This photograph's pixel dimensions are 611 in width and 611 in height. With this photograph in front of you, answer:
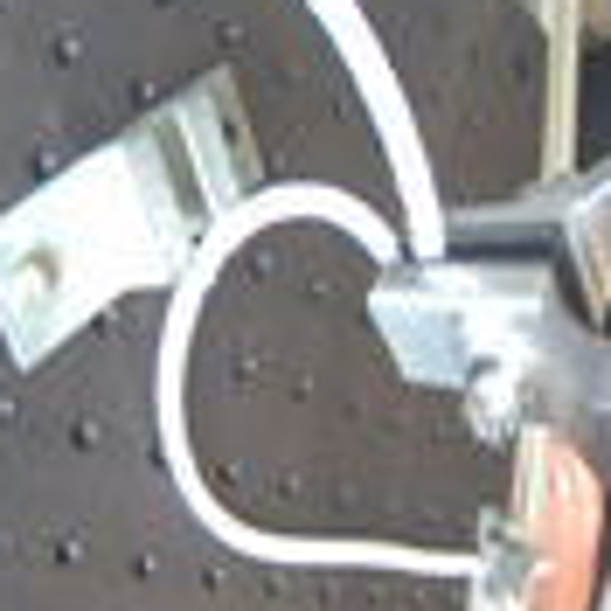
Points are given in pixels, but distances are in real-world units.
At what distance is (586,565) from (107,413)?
441 millimetres

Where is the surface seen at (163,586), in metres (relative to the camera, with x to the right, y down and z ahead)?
(-0.041, 0.062, 0.205)

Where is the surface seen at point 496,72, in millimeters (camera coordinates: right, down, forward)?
(88, -79, 319)

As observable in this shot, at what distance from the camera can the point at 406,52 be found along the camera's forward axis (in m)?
0.28

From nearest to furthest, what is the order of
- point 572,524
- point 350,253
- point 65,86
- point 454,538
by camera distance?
point 65,86
point 350,253
point 454,538
point 572,524

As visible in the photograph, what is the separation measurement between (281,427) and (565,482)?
34.1 centimetres

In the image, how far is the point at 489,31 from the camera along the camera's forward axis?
1.036 ft

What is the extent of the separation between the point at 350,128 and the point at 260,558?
11.6cm

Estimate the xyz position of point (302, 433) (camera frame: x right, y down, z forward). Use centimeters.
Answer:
(-0.1, 3.2, 24.0)

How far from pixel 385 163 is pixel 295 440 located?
0.280ft

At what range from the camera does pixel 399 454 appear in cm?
27.2

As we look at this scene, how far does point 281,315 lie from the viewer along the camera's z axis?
0.23 meters

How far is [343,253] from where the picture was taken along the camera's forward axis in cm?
25.3

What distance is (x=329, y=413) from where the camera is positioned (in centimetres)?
24.9

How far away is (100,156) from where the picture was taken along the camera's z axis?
176mm

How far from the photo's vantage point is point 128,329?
0.651 feet

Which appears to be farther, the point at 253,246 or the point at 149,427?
the point at 253,246

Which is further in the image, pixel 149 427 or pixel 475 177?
pixel 475 177

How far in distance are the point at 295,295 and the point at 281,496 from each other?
0.163 feet

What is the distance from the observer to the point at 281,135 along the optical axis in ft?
0.77

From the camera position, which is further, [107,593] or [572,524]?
[572,524]

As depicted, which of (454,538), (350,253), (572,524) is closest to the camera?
(350,253)
